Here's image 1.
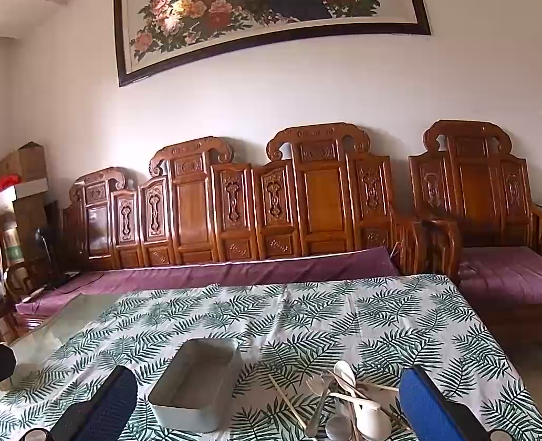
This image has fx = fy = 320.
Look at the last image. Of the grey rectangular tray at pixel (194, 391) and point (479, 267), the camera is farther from point (479, 267).
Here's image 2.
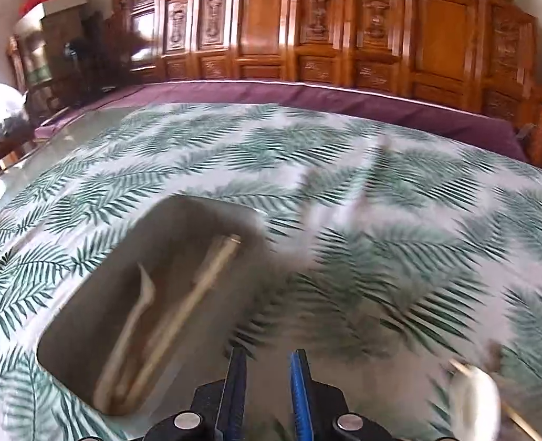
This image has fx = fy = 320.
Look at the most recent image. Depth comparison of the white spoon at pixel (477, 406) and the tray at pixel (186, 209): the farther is the tray.
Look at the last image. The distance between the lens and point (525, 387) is 0.18 m.
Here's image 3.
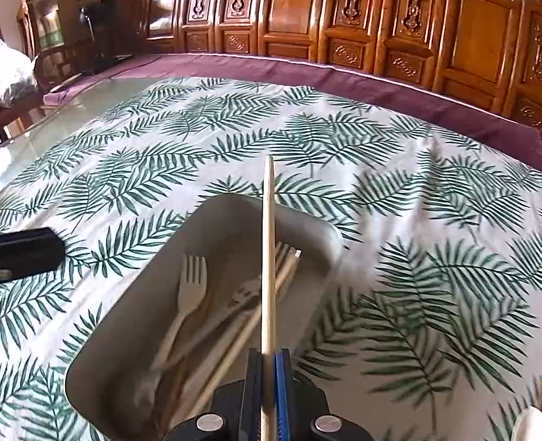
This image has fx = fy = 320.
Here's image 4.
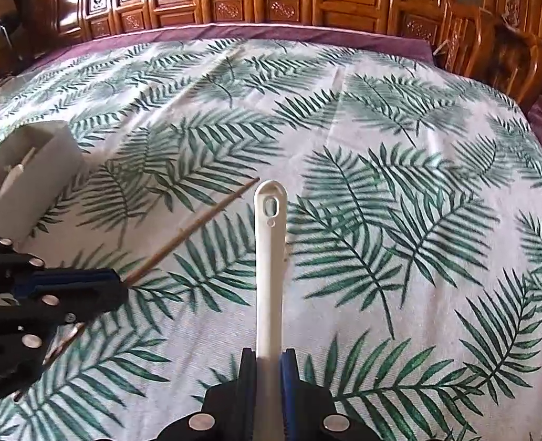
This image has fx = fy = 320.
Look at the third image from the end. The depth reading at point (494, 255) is 0.30 m.
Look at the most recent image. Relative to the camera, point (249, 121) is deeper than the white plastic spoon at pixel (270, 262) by 0.20 m.
